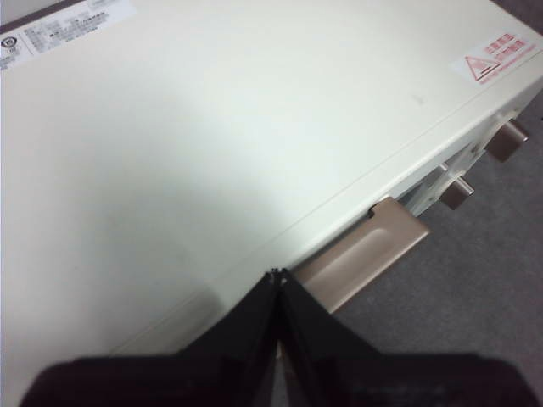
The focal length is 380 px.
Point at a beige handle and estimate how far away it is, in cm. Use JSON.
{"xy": [365, 255], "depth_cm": 16.7}
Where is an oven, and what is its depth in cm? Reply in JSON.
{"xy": [196, 144], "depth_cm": 18.6}
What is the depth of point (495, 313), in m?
0.352
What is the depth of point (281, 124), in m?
0.191
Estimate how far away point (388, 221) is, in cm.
17.5
